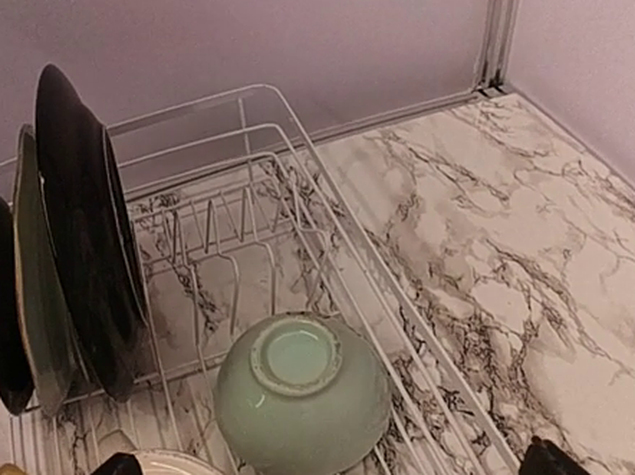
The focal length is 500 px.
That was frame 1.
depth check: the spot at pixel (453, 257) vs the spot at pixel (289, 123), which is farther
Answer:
the spot at pixel (289, 123)
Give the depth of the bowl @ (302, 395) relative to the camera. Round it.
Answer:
26 cm
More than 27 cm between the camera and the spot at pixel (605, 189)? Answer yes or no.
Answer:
yes
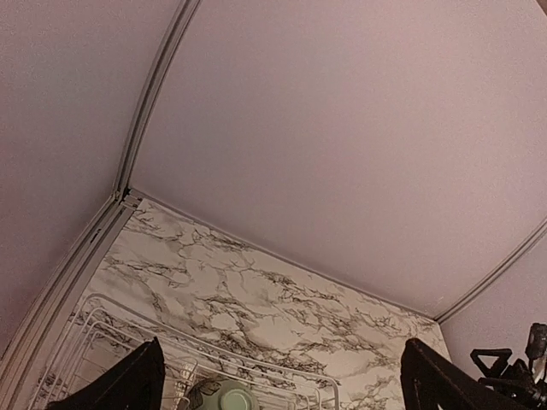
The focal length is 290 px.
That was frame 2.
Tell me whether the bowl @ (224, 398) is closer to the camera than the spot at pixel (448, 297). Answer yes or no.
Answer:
yes
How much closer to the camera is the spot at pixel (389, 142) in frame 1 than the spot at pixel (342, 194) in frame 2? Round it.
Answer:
12 cm
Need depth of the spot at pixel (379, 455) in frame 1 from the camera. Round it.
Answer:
31 cm
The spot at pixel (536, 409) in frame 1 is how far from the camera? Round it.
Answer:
33 cm
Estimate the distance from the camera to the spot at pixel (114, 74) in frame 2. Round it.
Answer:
36 cm
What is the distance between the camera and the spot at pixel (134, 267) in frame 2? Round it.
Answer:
50 cm
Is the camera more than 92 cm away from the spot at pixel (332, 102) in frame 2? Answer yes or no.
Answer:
no
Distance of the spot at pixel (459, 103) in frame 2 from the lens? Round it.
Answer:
53 cm
